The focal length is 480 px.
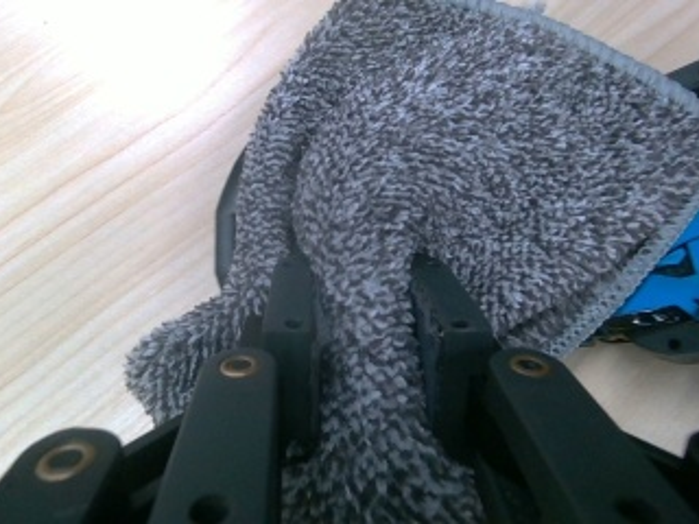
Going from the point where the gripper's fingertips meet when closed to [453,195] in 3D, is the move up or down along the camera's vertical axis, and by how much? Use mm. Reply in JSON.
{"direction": "up", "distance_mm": 21}

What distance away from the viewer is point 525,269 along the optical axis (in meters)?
0.096

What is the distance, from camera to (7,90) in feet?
0.624

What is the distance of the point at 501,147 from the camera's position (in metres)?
0.102

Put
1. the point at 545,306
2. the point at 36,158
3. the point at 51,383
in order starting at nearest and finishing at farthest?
the point at 545,306
the point at 51,383
the point at 36,158

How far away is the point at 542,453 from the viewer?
52 millimetres

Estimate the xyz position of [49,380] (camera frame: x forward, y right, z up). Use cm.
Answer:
(14.7, -9.8, -3.9)

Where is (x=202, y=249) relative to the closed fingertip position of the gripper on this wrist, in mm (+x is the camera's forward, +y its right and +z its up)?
(52, -53, 12)

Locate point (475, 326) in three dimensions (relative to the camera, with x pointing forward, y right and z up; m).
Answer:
(0.072, 0.018, -0.010)

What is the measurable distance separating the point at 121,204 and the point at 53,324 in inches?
1.93

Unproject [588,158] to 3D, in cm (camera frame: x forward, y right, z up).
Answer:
(10.1, 4.9, 2.1)

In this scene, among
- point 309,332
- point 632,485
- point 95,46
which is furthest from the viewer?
point 95,46

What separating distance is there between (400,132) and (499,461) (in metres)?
0.065

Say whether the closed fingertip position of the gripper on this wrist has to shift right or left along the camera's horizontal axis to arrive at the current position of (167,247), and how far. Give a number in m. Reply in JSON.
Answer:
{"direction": "left", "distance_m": 0.066}

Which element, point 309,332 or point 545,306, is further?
point 545,306

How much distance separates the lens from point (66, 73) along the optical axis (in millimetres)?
194

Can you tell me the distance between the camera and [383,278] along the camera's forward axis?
87 millimetres

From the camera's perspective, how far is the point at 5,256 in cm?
16.2

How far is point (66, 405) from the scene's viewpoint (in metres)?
0.145

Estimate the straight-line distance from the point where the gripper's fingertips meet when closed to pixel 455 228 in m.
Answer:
0.030

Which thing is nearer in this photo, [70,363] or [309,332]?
[309,332]

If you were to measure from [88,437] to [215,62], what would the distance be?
179 mm

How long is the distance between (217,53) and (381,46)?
0.116 meters

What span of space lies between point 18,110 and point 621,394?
0.810ft

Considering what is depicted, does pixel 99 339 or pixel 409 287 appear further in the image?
pixel 99 339

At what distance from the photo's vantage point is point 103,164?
178 millimetres
